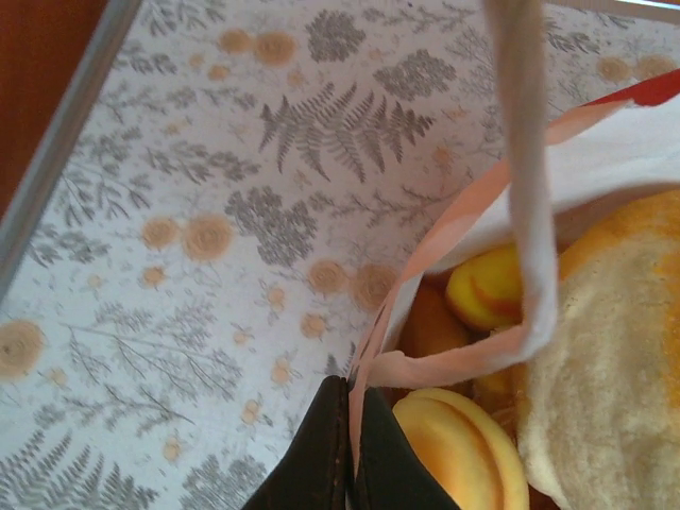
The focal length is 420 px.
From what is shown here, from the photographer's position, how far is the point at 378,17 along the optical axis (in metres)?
0.403

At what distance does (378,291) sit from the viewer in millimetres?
329

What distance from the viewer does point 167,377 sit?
12.41 inches

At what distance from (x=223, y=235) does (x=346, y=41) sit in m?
0.221

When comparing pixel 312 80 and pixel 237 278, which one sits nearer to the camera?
pixel 237 278

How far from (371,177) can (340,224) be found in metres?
0.050

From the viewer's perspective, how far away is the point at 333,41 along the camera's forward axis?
0.397 m

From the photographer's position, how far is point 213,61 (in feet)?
1.292

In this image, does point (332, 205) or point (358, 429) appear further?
point (332, 205)

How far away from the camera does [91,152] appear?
0.371 metres

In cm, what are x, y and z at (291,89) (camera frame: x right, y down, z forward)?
(-4.5, -15.2, 38.3)

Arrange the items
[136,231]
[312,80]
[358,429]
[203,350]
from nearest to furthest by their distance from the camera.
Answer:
1. [358,429]
2. [203,350]
3. [136,231]
4. [312,80]

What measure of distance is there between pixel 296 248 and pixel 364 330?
0.087 m

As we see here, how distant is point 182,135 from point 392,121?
0.623 feet

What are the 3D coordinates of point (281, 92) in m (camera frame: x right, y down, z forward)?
(-0.055, -0.149, 0.382)

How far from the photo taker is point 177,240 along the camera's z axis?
345 millimetres

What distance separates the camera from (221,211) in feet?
1.154
